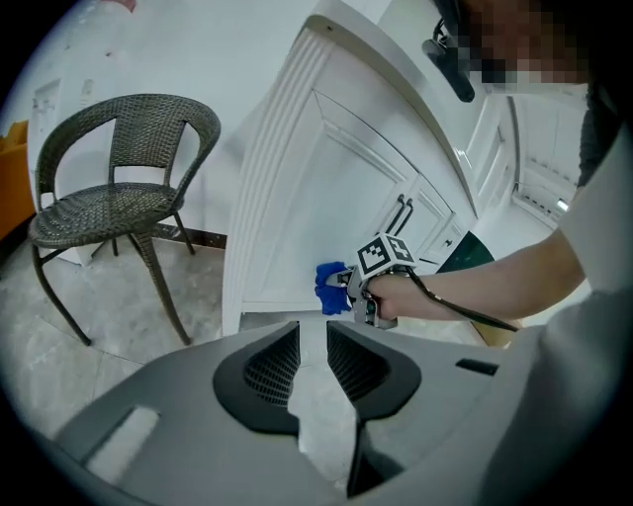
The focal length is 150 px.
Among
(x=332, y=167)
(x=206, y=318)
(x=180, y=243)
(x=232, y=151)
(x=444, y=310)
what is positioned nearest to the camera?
(x=444, y=310)

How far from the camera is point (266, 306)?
0.384 meters

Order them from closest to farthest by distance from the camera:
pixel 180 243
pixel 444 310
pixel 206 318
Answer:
pixel 444 310 → pixel 206 318 → pixel 180 243

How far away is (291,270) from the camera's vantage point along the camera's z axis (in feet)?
1.103

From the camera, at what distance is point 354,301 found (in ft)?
0.932

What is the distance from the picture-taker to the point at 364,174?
0.252 metres

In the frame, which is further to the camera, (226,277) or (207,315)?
(207,315)

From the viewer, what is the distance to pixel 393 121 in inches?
7.82

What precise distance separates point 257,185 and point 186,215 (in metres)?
0.669

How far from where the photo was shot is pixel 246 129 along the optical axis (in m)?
0.475

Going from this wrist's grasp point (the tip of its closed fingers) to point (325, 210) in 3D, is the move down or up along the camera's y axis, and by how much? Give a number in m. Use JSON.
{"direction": "up", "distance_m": 0.131}

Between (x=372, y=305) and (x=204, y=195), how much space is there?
30.63 inches

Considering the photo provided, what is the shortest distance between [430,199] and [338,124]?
336mm

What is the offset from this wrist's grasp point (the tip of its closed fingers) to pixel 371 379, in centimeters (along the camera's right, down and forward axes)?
(2.1, 1.5, -4.7)

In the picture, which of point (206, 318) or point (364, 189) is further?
point (206, 318)

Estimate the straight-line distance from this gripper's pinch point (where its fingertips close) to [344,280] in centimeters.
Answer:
20.0

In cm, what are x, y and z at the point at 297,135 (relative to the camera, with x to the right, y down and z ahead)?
(-2.7, -16.5, 18.1)

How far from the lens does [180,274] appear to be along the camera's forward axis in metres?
0.517

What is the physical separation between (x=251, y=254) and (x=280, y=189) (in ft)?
0.440

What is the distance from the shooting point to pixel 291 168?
0.207 metres

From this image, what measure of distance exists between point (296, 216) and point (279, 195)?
1.99 inches

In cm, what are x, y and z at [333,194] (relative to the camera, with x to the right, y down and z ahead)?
(3.1, -10.4, 25.9)

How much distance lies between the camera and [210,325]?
0.429 m

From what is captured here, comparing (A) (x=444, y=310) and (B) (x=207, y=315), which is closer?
(A) (x=444, y=310)

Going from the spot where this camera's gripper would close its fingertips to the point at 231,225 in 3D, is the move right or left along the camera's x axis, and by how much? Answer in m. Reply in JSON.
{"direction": "left", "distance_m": 0.148}

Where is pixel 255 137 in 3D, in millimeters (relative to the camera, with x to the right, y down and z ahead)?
(-82, -155, 165)

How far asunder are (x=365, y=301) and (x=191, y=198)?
31.57 inches
